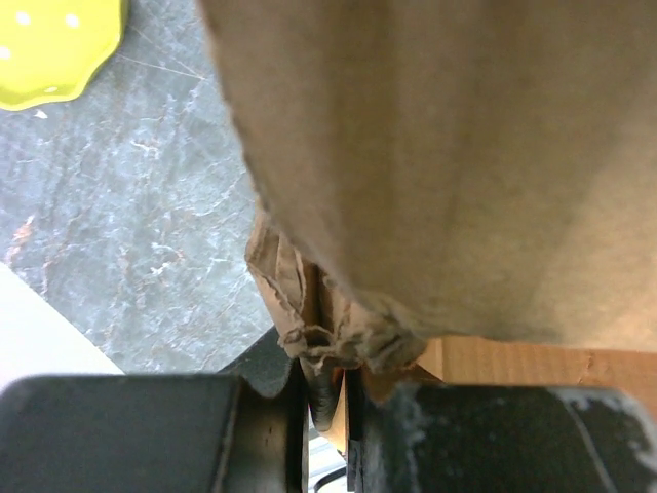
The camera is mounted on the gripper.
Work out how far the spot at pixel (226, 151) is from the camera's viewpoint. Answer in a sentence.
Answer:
The z-distance from the camera to the spot at pixel (226, 151) is 30.0 cm.
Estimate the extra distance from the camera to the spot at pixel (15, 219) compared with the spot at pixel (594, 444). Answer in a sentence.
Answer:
Taking the spot at pixel (594, 444) as the reference, the spot at pixel (15, 219) is farther away by 31.9 cm.
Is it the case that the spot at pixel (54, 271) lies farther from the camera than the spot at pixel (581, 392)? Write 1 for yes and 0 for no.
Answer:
1
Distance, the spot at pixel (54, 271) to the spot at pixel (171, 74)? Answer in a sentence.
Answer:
The 3D distance between the spot at pixel (54, 271) and the spot at pixel (171, 74) comes to 22.3 cm.
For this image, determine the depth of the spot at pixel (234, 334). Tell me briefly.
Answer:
The depth of the spot at pixel (234, 334) is 37.6 cm.
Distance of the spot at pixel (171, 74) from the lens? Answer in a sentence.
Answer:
The distance from the camera to the spot at pixel (171, 74) is 28.0 cm.
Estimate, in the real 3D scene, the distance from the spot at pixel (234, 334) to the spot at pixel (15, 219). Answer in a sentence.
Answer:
Taking depth into account, the spot at pixel (234, 334) and the spot at pixel (15, 219) are 21.6 cm apart.
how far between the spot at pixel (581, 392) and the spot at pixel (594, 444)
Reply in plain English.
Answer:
Straight-line distance, the spot at pixel (581, 392) to the spot at pixel (594, 444): 0.4 cm.
